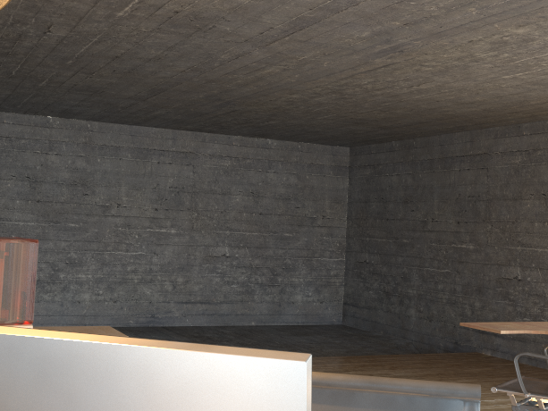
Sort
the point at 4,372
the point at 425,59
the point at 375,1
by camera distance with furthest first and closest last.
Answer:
1. the point at 425,59
2. the point at 375,1
3. the point at 4,372

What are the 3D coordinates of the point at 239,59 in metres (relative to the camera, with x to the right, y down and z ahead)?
(-0.26, -1.09, 5.85)

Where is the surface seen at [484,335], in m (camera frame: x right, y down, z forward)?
(2.33, 1.43, 8.75)

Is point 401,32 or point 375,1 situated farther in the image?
point 401,32

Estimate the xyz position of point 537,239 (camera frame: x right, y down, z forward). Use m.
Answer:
(2.71, 0.35, 8.09)

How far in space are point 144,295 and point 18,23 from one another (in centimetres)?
570

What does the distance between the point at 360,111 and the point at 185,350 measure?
729 cm

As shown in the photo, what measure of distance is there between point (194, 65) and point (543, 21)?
277 centimetres

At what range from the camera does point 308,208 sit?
446 inches

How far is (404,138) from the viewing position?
33.6 feet

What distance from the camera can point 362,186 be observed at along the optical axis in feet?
36.9

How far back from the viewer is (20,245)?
371 cm

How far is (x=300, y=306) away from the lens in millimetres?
11263

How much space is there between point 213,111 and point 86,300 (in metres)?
3.11

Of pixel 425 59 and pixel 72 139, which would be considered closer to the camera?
pixel 425 59

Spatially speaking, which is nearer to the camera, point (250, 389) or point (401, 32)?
point (250, 389)

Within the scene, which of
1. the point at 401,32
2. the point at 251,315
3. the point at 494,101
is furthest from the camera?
the point at 251,315

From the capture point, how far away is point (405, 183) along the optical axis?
10.3m

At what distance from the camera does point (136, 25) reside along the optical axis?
16.4ft

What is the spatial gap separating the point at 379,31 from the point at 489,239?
453 centimetres

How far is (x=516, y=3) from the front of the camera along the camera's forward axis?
13.5ft

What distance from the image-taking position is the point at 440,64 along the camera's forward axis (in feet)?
18.7

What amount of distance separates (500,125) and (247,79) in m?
3.35
